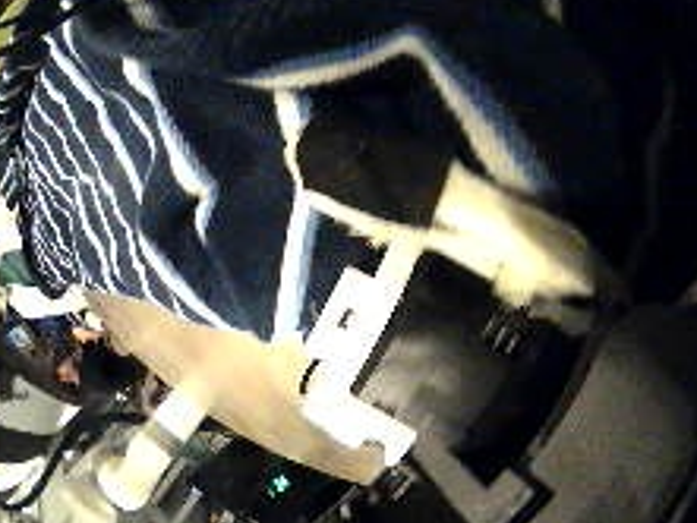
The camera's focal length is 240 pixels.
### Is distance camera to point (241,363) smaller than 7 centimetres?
no

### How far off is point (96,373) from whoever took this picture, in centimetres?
about 75.0 centimetres

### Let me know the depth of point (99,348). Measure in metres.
about 0.884 metres

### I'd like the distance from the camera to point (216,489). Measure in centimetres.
about 29.1 centimetres

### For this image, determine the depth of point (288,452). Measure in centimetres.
about 23.5 centimetres

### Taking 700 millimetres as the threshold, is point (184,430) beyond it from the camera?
no

